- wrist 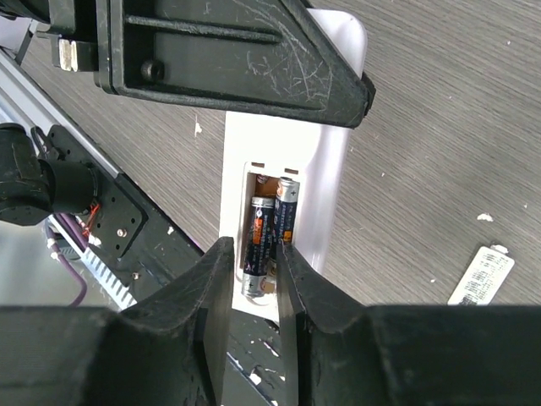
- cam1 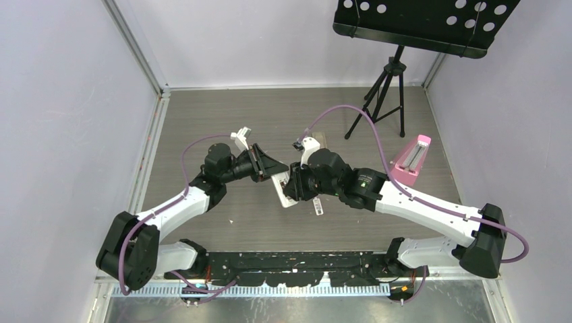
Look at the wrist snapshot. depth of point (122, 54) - 11 centimetres
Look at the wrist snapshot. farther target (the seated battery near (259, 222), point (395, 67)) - point (395, 67)
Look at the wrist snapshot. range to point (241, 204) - 15 centimetres
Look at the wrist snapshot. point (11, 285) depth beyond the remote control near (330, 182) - 38 centimetres
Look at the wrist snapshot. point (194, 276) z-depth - 10 centimetres
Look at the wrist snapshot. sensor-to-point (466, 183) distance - 29 centimetres
